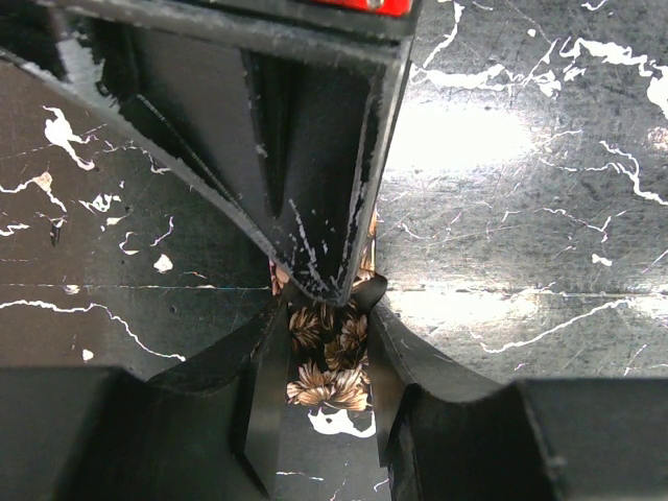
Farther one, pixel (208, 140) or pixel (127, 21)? Pixel (208, 140).
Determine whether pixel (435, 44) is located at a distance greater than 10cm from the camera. Yep.
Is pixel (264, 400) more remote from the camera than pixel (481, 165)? Nope.
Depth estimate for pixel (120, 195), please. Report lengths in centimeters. 14cm.
